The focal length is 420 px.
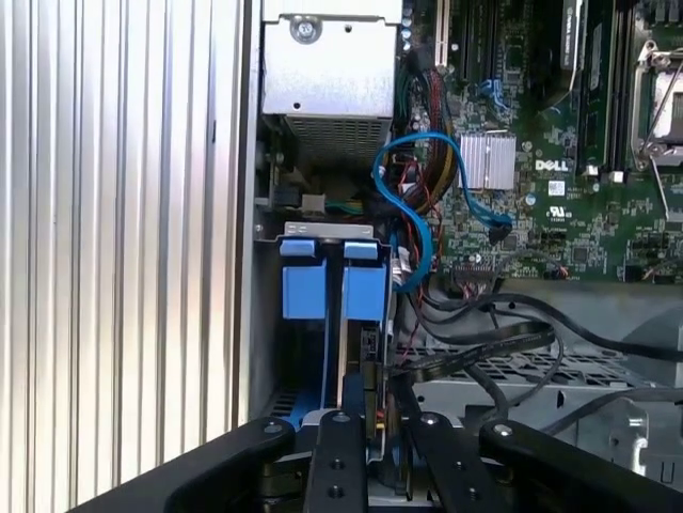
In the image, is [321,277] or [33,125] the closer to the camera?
[321,277]

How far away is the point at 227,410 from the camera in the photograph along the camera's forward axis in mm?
369

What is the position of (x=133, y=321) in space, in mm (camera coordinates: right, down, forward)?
(-180, 51, 366)

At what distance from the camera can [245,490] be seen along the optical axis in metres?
0.094

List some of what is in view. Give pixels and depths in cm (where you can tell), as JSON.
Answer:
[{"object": "green motherboard", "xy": [554, 160], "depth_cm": 33.9}, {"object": "blue data cable", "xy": [417, 223]}]

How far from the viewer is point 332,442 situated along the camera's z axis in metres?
0.095

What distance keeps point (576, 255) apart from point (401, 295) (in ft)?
0.481

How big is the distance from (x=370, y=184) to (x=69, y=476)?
0.364m

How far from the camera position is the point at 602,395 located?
264mm

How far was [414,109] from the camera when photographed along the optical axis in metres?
0.321

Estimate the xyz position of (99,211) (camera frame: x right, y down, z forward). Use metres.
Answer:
(-0.209, -0.044, 0.363)

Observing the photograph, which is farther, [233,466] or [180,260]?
[180,260]

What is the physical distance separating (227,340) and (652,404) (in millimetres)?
315

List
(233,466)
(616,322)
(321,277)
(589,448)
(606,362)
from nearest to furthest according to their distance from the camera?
(233,466), (321,277), (589,448), (606,362), (616,322)

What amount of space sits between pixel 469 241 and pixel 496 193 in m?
0.044

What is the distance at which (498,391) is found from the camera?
267 millimetres

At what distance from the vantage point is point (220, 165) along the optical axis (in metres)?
0.366

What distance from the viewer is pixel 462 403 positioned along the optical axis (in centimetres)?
27.0
